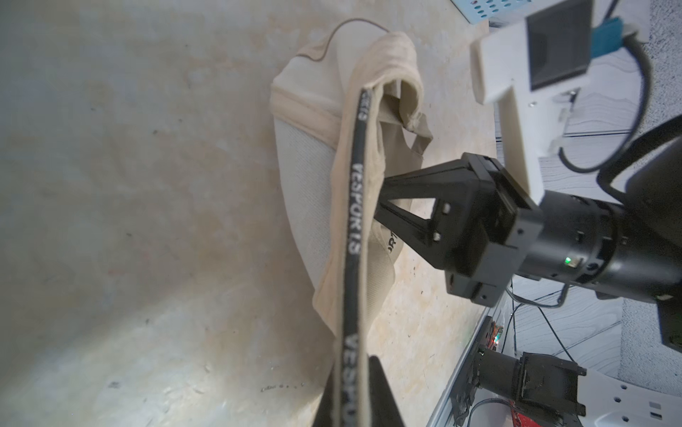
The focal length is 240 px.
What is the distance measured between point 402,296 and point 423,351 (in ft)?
0.304

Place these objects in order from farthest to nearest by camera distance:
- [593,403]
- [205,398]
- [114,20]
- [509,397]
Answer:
1. [509,397]
2. [593,403]
3. [205,398]
4. [114,20]

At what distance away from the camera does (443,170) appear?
0.496ft

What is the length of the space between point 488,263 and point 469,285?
0.062 feet

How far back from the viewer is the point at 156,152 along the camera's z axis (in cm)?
10.4

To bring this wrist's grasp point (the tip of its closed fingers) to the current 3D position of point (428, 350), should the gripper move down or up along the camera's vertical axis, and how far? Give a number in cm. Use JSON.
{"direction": "down", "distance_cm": 9.7}

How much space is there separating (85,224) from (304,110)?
98 millimetres

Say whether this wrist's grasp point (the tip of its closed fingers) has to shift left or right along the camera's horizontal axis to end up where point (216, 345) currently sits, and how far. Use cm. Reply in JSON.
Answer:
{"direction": "left", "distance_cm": 7.0}

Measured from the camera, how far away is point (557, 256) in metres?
0.136

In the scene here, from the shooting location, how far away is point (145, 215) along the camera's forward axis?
0.338ft

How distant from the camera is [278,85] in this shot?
0.120 meters

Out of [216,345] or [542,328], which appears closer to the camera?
[216,345]

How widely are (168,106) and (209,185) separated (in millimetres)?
36

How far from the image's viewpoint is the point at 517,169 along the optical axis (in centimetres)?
13.4

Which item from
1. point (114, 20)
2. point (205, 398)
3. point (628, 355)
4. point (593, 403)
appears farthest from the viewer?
point (628, 355)

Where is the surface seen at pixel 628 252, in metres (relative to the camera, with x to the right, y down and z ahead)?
(0.151, 0.013, 0.129)

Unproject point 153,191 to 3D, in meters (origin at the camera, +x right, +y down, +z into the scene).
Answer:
(-0.086, -0.014, 0.104)

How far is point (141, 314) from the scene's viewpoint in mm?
103

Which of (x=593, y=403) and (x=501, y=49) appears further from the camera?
(x=593, y=403)

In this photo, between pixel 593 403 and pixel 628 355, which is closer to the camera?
pixel 593 403

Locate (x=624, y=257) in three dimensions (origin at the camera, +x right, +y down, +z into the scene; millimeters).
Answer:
(149, 15, 129)

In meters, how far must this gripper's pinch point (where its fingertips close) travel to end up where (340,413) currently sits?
0.043

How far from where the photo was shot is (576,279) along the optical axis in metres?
0.141

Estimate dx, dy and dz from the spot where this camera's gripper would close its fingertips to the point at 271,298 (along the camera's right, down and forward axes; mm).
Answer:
(-48, -9, 52)

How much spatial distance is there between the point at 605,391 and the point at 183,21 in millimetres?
533

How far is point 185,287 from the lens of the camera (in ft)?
0.376

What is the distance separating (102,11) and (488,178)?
0.188 m
